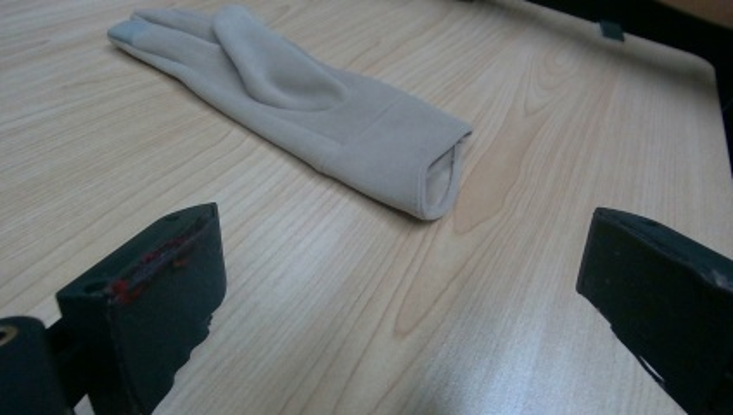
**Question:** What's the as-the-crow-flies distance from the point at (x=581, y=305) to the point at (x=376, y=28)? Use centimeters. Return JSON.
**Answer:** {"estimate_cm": 26.5}

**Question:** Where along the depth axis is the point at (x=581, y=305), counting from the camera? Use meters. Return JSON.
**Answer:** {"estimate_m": 0.155}

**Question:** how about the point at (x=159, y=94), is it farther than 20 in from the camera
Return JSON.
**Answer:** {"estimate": false}

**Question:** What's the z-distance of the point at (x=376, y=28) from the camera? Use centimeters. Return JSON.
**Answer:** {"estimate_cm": 31.7}

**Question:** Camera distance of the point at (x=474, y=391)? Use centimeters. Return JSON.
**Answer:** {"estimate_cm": 12.6}

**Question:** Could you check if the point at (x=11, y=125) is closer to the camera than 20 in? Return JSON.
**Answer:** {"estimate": true}

